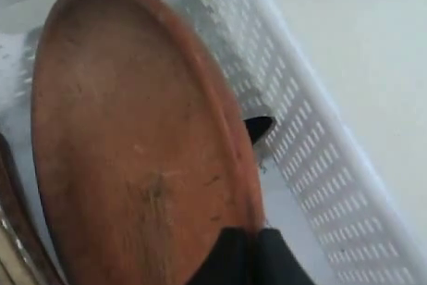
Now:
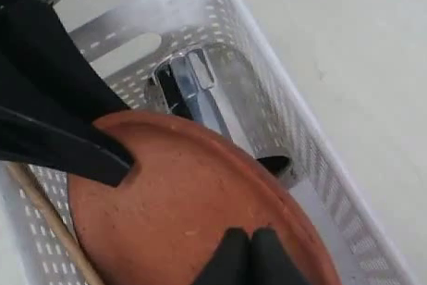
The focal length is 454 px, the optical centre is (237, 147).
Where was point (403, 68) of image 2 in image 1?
[415, 124]
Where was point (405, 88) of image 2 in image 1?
[415, 146]
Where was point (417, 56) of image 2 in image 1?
out of view
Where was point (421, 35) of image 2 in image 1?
out of view
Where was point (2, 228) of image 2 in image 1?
out of view
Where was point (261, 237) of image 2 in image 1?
on the gripper
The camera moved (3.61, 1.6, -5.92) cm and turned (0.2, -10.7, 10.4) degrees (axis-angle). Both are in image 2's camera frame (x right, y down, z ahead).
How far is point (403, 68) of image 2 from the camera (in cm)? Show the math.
Match in image 1: (415, 124)
Lens distortion: small
Corrected for the turn = (415, 124) rotated by (-0.2, 10.7, -10.4) degrees = (513, 80)
Disparity in x = 513 - 403 = 110 px
Pixels from centre = 513 - 237 = 276 px
Depth = (focal length × move right - pixels from centre × move ahead) / disparity = (454 × 3.61 - 276 × (-5.92)) / 110 = (1638.94 - (-1633.92)) / 110 = 3272.86 / 110 = 29.8 cm
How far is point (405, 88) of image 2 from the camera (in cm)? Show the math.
Match in image 1: (415, 146)
Lens distortion: small
Corrected for the turn = (415, 146) rotated by (-0.2, 10.7, -10.4) degrees = (518, 104)
Disparity in x = 518 - 405 = 113 px
Pixels from centre = 518 - 237 = 281 px
Depth = (focal length × move right - pixels from centre × move ahead) / disparity = (454 × 3.61 - 281 × (-5.92)) / 113 = (1638.94 - (-1663.52)) / 113 = 3302.46 / 113 = 29.2 cm
